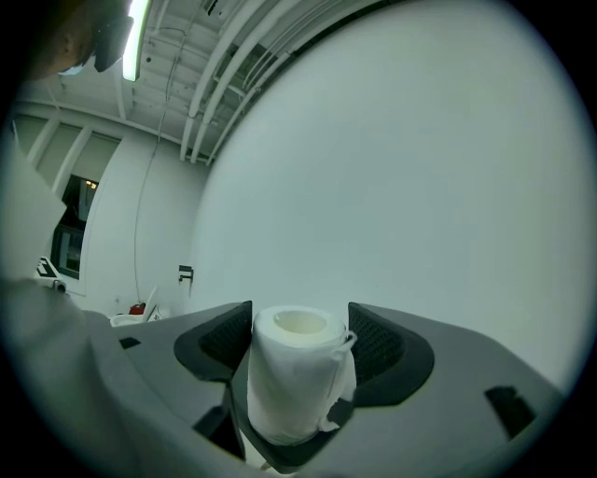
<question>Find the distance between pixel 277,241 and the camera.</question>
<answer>23.3 cm</answer>
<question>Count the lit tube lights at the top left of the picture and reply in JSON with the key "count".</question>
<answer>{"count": 1}</answer>
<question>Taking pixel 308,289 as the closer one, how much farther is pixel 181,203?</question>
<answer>142.8 cm</answer>
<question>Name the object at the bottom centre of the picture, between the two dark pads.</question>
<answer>a white paper roll</answer>
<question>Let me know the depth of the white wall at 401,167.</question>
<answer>11.8 cm</answer>
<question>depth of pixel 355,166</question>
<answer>15.7 cm</answer>
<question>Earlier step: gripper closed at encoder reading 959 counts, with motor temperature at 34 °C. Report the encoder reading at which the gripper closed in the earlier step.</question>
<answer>The gripper closed at an encoder reading of 959 counts.</answer>
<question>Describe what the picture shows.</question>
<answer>A gripper holds a white roll in front of a large pale wall, in a room with exposed ceiling pipes, a bright light and windows to the left.</answer>
